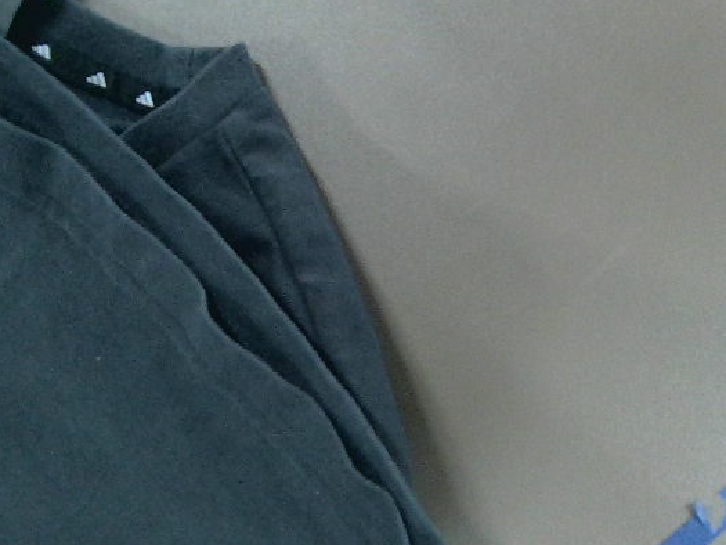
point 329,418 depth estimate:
0.201 meters
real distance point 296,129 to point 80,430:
0.129 meters
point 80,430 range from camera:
0.222 meters
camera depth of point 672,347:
0.198 meters
